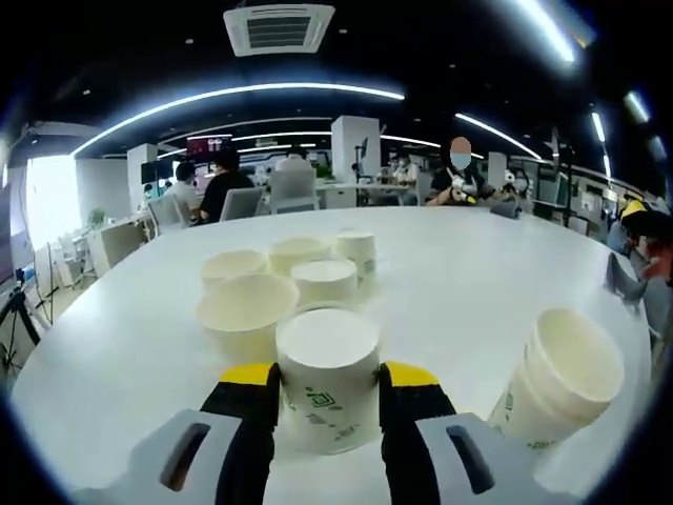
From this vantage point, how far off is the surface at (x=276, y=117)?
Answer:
433.8 cm
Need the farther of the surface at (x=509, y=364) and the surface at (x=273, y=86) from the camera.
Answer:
The surface at (x=273, y=86)
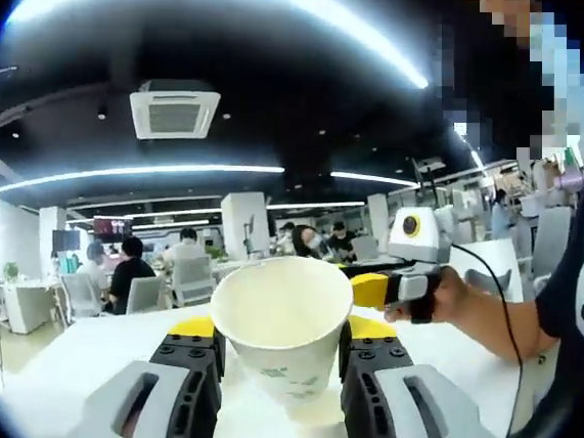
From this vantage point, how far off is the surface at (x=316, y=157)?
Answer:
412.8 cm
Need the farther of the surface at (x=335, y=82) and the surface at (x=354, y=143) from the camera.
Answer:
The surface at (x=354, y=143)
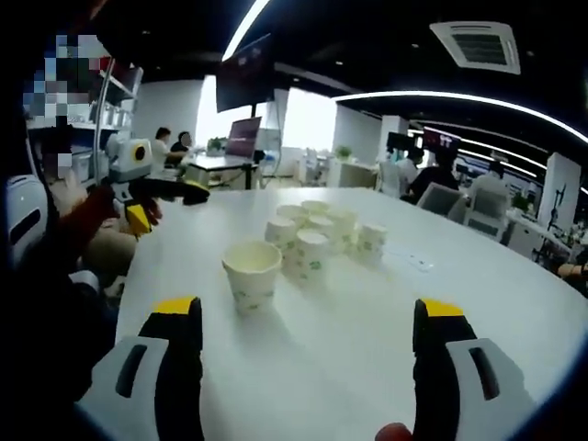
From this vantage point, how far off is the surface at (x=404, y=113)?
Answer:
496.2 cm
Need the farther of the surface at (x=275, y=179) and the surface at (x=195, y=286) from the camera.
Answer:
The surface at (x=275, y=179)
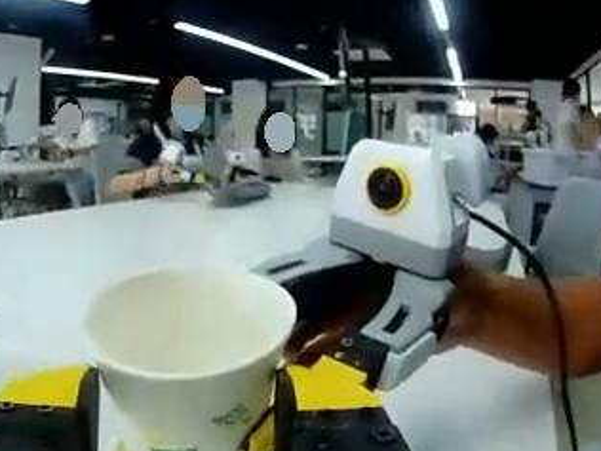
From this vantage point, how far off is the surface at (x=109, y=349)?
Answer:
12.7 cm
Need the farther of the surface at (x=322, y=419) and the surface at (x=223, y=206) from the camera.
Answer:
The surface at (x=223, y=206)
